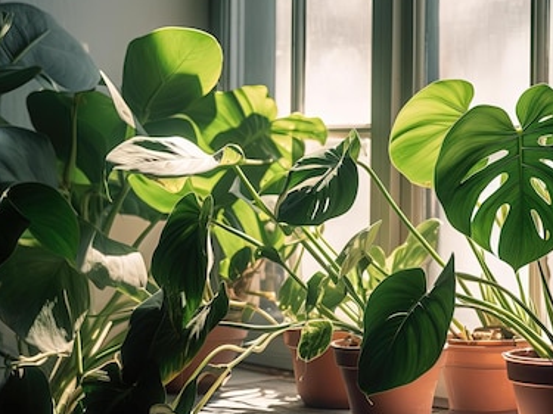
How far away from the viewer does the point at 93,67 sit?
1864 mm

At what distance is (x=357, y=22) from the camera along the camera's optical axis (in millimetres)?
1969

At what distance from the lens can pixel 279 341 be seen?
2.14 meters

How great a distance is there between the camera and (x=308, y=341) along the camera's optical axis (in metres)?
1.47

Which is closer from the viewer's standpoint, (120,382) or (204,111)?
(120,382)

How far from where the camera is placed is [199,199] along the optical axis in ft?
5.47

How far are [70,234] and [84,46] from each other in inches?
29.2

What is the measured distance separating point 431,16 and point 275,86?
0.41m

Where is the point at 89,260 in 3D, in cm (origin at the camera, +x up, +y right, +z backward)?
(-7, -26, -148)

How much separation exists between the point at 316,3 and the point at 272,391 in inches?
29.1

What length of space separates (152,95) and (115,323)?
0.38m

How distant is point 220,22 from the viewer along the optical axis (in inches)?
88.2

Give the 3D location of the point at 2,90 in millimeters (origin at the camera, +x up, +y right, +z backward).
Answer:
(186, -437, -1729)

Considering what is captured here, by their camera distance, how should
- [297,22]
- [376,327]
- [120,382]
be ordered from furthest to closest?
[297,22] → [120,382] → [376,327]

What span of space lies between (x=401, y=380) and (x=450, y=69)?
0.79 meters

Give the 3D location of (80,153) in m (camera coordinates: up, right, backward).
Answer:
(0.09, -0.32, -1.75)

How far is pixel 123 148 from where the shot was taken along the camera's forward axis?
138 centimetres

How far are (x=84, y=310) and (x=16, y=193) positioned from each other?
247 mm

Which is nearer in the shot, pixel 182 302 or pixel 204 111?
pixel 182 302

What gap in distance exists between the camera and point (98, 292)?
2.07 m

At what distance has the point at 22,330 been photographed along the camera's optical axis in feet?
4.88

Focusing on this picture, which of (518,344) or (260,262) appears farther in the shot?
(260,262)

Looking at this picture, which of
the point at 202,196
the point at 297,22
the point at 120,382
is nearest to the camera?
the point at 120,382
